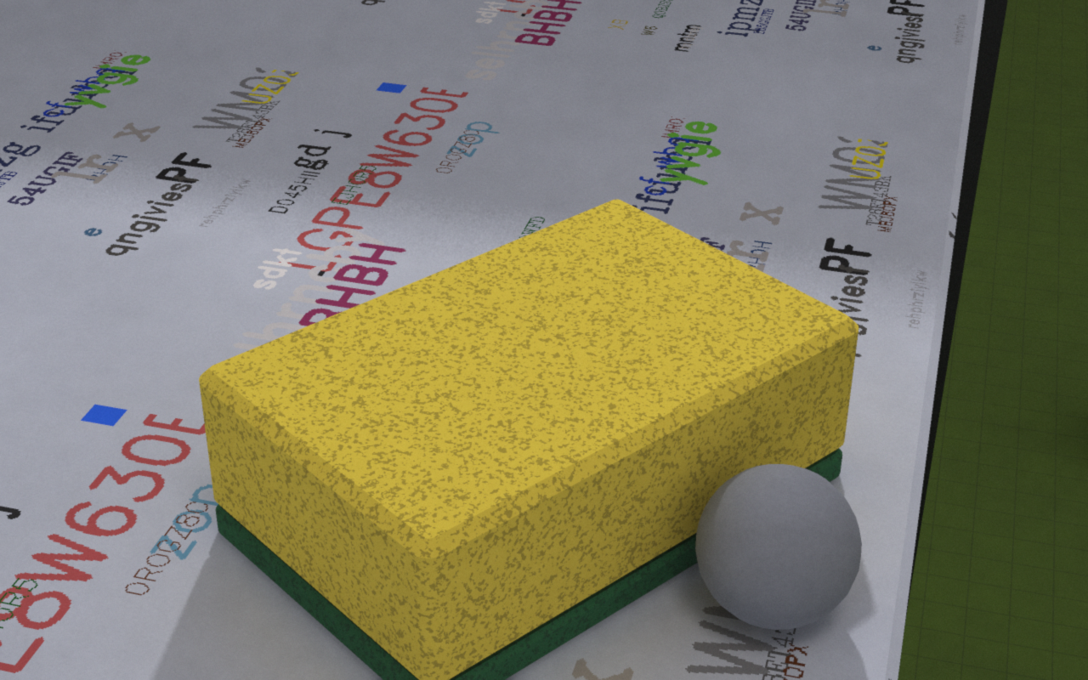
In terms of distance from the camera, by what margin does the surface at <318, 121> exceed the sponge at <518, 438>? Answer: The range offset of the surface at <318, 121> beyond the sponge at <518, 438> is 18.0cm.
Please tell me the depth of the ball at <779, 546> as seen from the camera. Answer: Looking through the camera, the ball at <779, 546> is about 25.2cm away.
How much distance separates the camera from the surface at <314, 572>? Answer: The surface at <314, 572> appears at a camera distance of 26.1cm.
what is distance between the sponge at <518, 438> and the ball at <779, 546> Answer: The ball at <779, 546> lies at a distance from the sponge at <518, 438> of about 4.4cm.
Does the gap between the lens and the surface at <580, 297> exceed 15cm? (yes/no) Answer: yes
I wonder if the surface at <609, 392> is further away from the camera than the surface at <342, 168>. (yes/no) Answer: no
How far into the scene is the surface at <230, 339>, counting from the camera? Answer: Looking through the camera, the surface at <230, 339> is about 34.1cm away.
